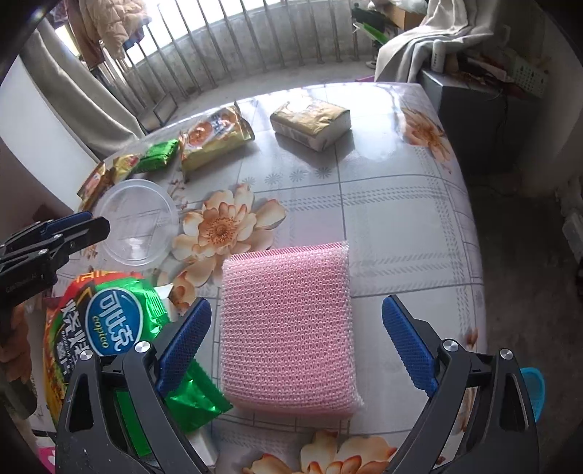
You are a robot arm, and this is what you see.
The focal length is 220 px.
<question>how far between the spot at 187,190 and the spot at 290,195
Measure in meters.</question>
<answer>approx. 0.119 meters</answer>
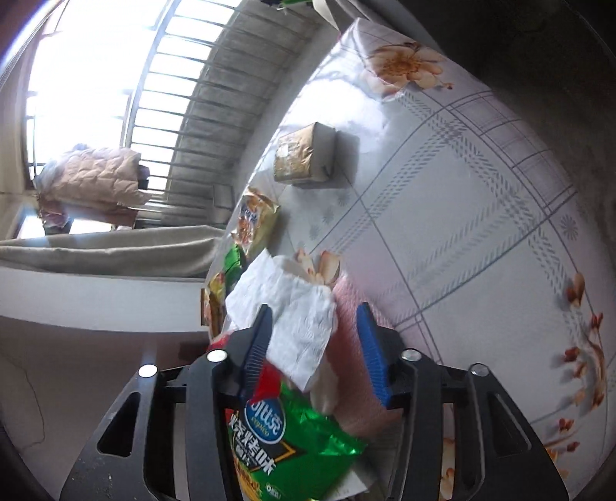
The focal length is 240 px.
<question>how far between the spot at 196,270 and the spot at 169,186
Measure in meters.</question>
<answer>approx. 1.170 meters</answer>
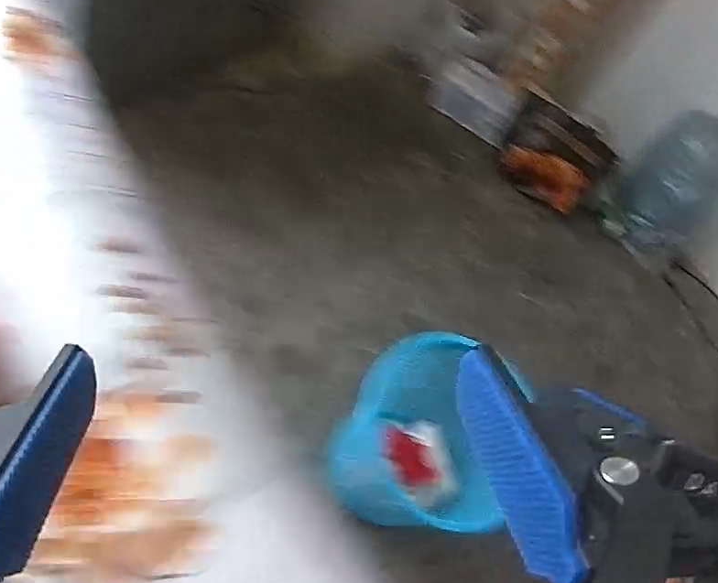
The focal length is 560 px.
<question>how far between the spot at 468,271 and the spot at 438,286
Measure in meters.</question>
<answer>approx. 0.094 meters</answer>
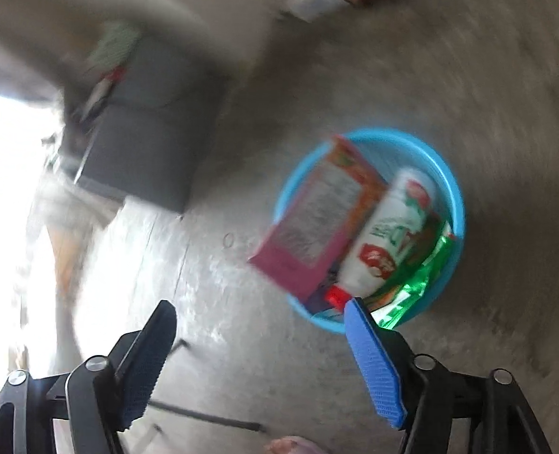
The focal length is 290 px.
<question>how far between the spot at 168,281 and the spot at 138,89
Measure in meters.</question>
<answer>approx. 0.674 meters</answer>
